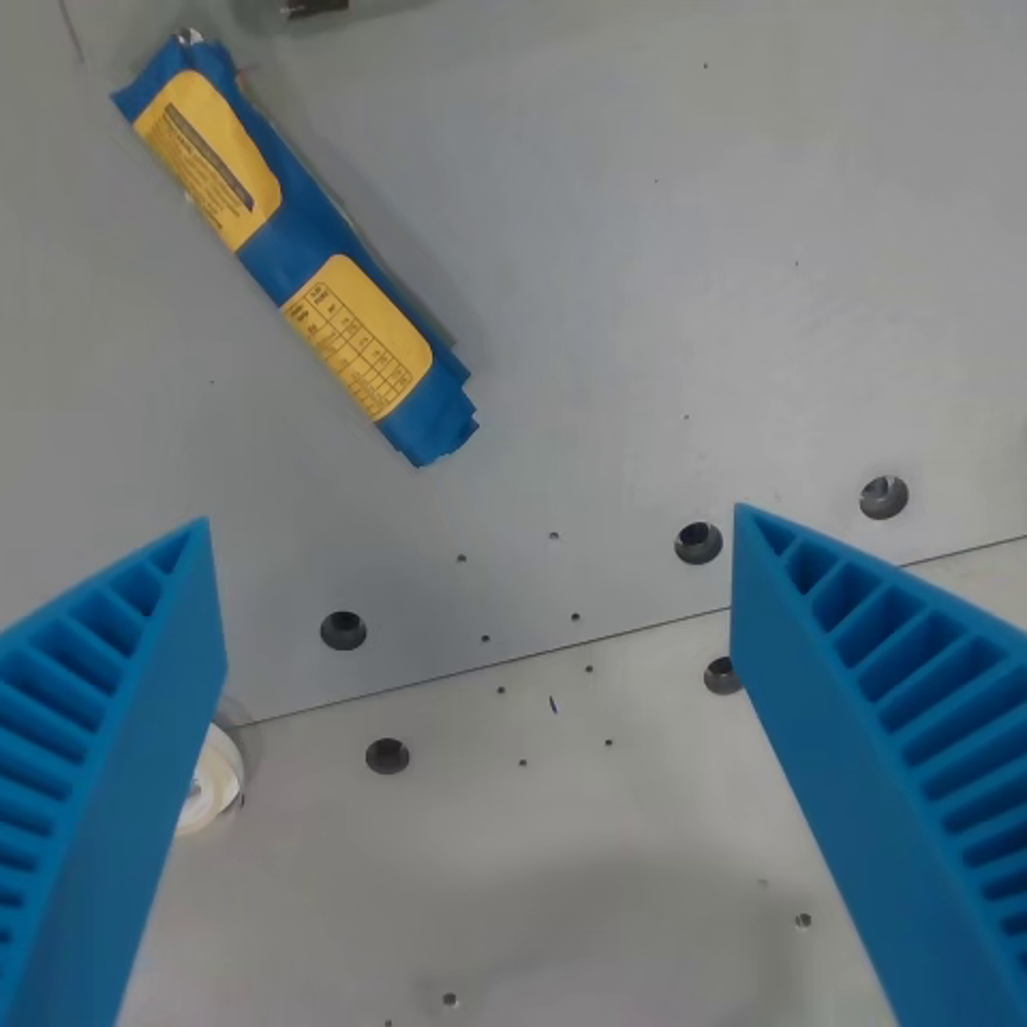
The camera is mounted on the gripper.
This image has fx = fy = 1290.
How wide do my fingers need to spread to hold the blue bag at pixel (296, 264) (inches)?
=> 1.4 inches
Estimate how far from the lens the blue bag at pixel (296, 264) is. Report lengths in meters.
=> 0.406 meters
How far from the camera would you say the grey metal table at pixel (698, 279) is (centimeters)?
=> 44.6 centimeters
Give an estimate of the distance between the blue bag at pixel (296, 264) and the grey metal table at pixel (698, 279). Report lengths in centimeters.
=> 13.9 centimeters
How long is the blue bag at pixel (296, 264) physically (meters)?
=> 0.152 meters
